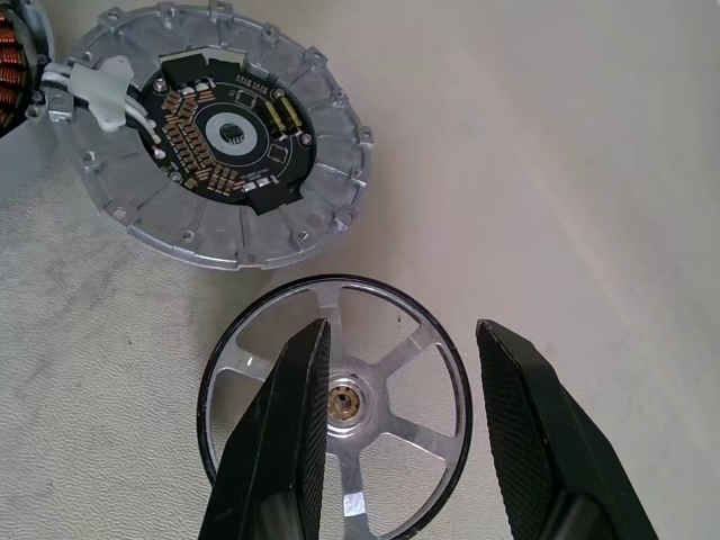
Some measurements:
Which is at a greater distance from the camera, the point at x=699, y=380 or the point at x=169, y=215?

the point at x=699, y=380

Which is at a greater distance from the camera, the point at x=549, y=246 or the point at x=244, y=138?

the point at x=549, y=246

Which is at a greater distance from the camera, the point at x=636, y=281 or the point at x=350, y=116?

the point at x=636, y=281

What depth does the camera see the point at x=138, y=441 at in millimeters?

124 mm

how far is it the point at x=169, y=215 to the point at x=350, y=116
(Unit: millimeters)

69 mm

